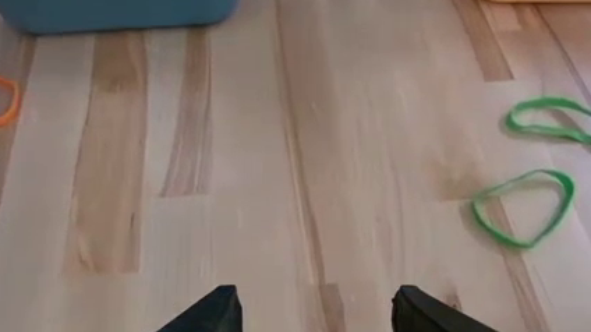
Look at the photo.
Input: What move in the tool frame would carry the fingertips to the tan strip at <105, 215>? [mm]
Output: Measured from the fingertips in the end effector's frame, the tan strip at <105, 215> lies 116 mm left, 31 mm down and 160 mm forward.
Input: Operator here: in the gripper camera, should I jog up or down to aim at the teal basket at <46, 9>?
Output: From the wrist cam's viewpoint, getting the tool on the teal basket at <46, 9> means going up.
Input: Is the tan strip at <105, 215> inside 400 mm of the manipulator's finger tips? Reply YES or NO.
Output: YES.
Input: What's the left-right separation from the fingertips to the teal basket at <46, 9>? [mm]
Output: I need to move sideways to line up with the teal basket at <46, 9>, and the move is 177 mm left.
